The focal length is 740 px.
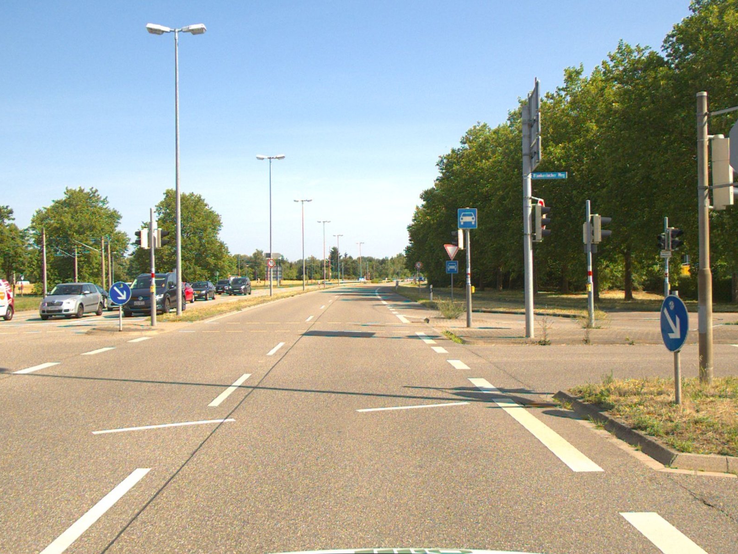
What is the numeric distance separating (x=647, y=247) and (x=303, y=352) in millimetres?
30168

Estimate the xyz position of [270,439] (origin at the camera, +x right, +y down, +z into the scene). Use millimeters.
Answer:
(-942, 1486, 7171)

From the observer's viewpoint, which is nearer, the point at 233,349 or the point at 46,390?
the point at 46,390

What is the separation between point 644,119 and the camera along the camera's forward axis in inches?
1339

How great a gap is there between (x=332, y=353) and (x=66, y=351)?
18.5 ft

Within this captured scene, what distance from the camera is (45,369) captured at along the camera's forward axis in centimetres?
1246

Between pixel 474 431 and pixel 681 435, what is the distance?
1920 mm

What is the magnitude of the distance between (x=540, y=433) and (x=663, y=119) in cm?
3076

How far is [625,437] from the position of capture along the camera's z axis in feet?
23.8

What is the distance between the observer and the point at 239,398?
9466 mm

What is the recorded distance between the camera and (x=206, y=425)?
768 centimetres

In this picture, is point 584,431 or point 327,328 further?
point 327,328

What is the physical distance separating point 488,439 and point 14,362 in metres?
9.91

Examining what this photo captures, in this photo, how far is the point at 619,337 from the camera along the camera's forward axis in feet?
59.0

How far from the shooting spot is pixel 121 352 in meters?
15.3

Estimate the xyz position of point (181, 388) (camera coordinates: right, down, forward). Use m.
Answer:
(-2.59, 1.48, 10.33)

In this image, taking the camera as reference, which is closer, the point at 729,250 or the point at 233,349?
the point at 233,349

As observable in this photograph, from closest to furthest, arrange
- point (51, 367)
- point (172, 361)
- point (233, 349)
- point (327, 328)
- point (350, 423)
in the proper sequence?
point (350, 423)
point (51, 367)
point (172, 361)
point (233, 349)
point (327, 328)

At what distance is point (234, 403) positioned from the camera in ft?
29.9

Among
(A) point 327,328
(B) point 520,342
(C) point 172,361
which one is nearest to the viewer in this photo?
(C) point 172,361

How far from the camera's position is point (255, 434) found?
7.34 metres

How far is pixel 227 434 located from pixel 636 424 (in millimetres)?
4018

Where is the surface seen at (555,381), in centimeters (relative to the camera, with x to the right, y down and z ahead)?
(276, 146, 1101)
